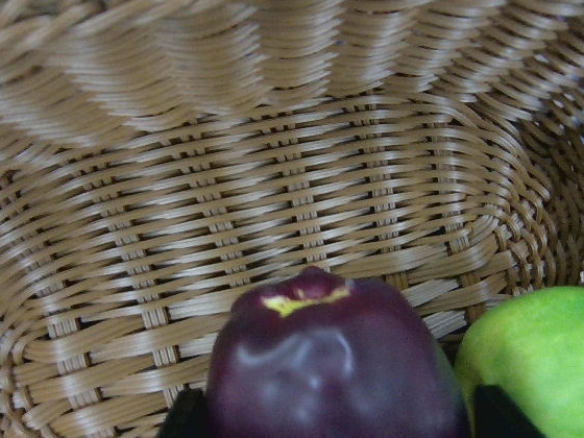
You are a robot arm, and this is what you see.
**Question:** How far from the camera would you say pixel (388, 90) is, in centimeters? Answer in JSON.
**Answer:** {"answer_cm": 18}

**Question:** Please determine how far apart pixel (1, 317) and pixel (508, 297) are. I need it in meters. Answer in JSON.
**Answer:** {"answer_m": 0.20}

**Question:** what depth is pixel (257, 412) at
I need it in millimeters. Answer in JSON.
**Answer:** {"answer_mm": 130}

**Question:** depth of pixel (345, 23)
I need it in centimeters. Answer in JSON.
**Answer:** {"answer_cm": 14}

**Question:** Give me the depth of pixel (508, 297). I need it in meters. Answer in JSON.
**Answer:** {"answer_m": 0.21}

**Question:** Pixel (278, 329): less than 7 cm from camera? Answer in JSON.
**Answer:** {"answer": false}

